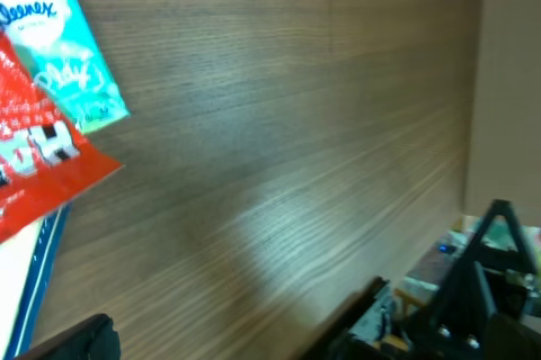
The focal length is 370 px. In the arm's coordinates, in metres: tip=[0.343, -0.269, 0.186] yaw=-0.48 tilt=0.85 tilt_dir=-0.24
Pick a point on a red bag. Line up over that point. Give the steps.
Red bag: at (20, 162)
Spot straight below the gripper: (61, 197)
Error right in the image ~ -0.025 m
Error up in the image ~ 0.031 m
Image right, in the arm's axes = (cos(yaw), sin(yaw)) = (cos(-0.48), sin(-0.48)) = (0.887, -0.462)
Image up, in the arm's axes = (-sin(yaw), cos(yaw)) = (0.462, 0.887)
Move = error right * image right + error up * image up = -0.025 * (0.887, -0.462) + 0.031 * (0.462, 0.887) = (-0.008, 0.039) m
New position = tip + move = (0.343, -0.269) + (-0.008, 0.039) = (0.335, -0.230) m
Length of the move = sqrt((-0.008)**2 + 0.039**2) = 0.040 m
Lined up before moving (within 0.02 m)? 0.040 >= 0.02, so no
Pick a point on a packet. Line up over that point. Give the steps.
Packet: at (45, 27)
Spot straight below the gripper: (61, 197)
Error right in the image ~ -0.001 m
Error up in the image ~ 0.092 m
Image right, in the arm's axes = (cos(yaw), sin(yaw)) = (cos(-0.48), sin(-0.48)) = (0.887, -0.462)
Image up, in the arm's axes = (-sin(yaw), cos(yaw)) = (0.462, 0.887)
Move = error right * image right + error up * image up = -0.001 * (0.887, -0.462) + 0.092 * (0.462, 0.887) = (0.042, 0.082) m
New position = tip + move = (0.343, -0.269) + (0.042, 0.082) = (0.385, -0.187) m
Length of the move = sqrt(0.042**2 + 0.082**2) = 0.092 m
Lined up before moving (within 0.02 m)? 0.092 >= 0.02, so no
